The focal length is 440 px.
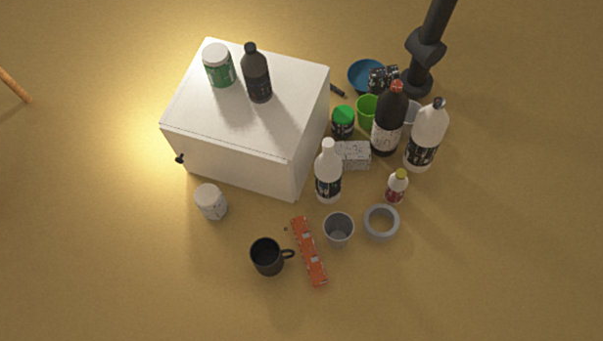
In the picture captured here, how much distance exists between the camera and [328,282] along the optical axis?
121.2 centimetres

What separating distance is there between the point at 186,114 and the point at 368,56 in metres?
0.721

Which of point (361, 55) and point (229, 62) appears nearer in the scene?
point (229, 62)

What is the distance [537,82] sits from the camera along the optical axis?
1.491 meters

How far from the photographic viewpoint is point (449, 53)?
1569 millimetres

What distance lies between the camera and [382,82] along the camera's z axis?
1362 millimetres

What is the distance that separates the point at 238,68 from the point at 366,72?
500 millimetres

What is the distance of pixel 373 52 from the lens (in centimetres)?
159.0

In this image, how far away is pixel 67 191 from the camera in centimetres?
140.2

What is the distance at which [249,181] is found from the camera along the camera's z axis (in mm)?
1298

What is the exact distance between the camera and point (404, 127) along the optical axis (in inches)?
53.06

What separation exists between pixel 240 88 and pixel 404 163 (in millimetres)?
551

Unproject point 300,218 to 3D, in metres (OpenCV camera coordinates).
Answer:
(-0.004, 0.140, 1.274)

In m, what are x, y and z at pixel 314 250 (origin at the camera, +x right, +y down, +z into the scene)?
(0.038, 0.226, 1.227)

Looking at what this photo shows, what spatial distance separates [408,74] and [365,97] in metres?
0.179

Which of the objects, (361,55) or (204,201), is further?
(361,55)
